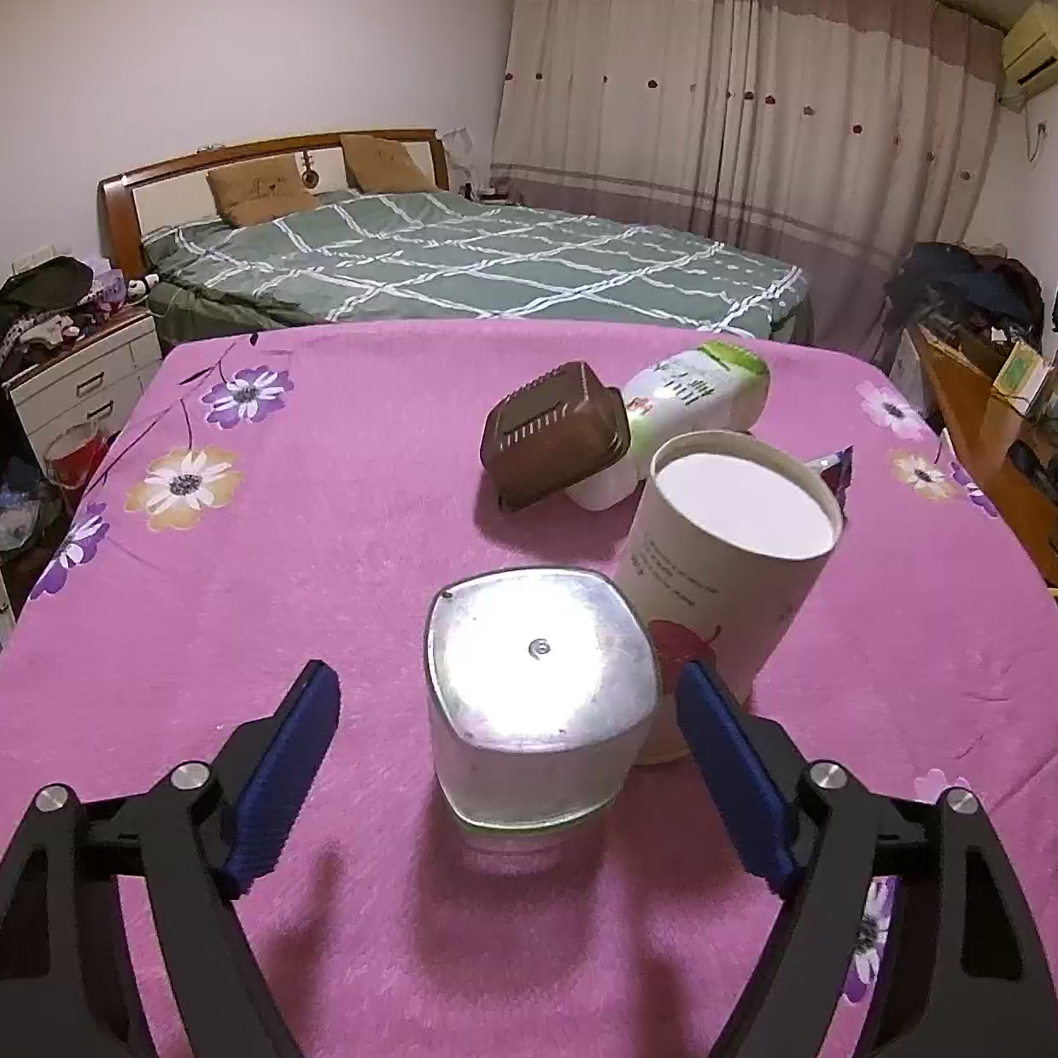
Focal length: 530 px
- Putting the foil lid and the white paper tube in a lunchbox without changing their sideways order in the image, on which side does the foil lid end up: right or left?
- left
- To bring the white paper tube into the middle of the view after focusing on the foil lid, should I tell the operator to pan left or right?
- right
